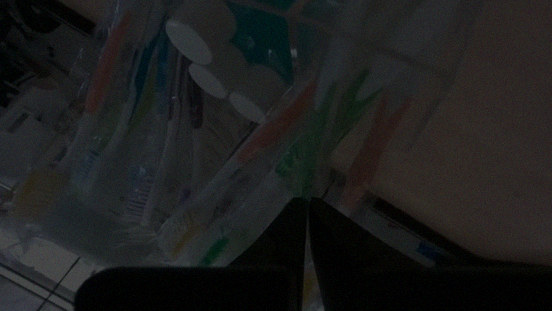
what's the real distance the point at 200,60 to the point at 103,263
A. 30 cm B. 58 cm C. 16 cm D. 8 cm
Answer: C
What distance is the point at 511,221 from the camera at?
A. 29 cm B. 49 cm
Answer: A
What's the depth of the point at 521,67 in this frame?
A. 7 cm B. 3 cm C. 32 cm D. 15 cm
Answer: D
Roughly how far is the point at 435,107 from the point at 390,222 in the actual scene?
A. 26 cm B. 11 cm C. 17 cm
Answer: A
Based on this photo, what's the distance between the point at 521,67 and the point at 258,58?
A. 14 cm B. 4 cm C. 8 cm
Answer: A
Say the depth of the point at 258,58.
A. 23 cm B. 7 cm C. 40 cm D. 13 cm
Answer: D
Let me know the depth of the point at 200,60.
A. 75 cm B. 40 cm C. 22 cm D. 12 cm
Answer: D
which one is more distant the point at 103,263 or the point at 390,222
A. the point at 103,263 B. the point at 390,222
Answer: B
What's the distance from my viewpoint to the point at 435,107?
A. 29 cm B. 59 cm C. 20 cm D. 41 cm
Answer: C
